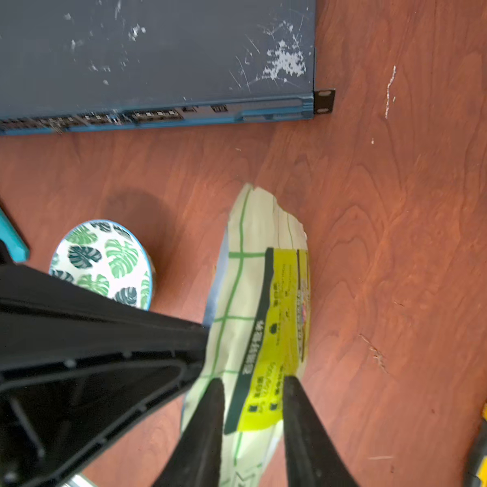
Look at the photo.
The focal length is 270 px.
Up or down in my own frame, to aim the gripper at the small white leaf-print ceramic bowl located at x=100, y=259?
Down
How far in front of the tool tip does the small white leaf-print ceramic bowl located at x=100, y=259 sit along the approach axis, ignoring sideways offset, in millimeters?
217 mm
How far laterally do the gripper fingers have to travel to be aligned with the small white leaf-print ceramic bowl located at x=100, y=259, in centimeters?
Left 18.8 cm
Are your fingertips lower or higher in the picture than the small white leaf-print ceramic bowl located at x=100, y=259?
Lower
